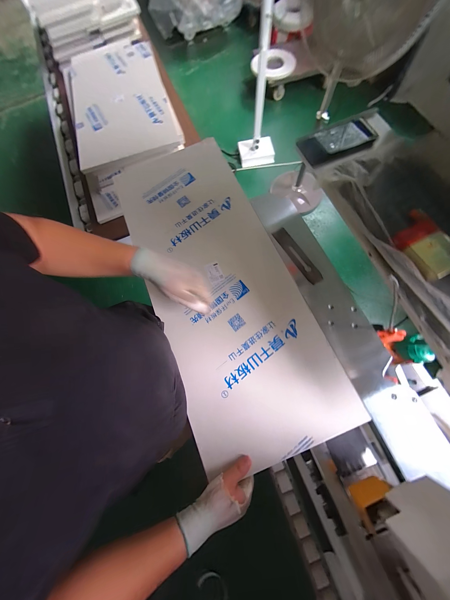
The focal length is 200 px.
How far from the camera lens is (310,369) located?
0.44 metres

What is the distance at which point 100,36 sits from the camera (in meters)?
1.10

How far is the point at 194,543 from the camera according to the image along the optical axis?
0.34 meters

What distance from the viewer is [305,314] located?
1.585 ft

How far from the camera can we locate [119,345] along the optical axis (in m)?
0.33

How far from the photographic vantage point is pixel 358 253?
1502mm

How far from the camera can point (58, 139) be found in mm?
1169

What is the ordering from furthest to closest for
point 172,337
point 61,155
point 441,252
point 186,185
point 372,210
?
point 61,155, point 186,185, point 172,337, point 372,210, point 441,252

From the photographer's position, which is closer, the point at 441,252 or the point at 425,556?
the point at 425,556

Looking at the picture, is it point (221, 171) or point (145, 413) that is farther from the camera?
point (221, 171)

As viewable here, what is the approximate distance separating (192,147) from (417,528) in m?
0.96

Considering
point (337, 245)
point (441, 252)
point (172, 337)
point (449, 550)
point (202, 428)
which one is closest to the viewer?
point (449, 550)

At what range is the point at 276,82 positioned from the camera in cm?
176.1

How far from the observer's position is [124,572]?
0.30m

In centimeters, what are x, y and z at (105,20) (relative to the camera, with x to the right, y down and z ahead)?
(-62.7, -145.9, 104.6)

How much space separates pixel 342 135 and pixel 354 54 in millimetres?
832

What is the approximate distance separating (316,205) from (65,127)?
173.9 cm

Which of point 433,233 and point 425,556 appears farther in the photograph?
point 433,233

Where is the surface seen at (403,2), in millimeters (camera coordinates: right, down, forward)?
(662, -1102, 743)

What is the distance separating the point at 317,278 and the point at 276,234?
16.6 cm

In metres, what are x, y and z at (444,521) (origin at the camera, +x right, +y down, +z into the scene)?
(0.297, 0.301, 0.271)

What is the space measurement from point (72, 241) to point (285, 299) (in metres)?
0.47

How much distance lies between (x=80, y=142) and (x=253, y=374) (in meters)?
1.19
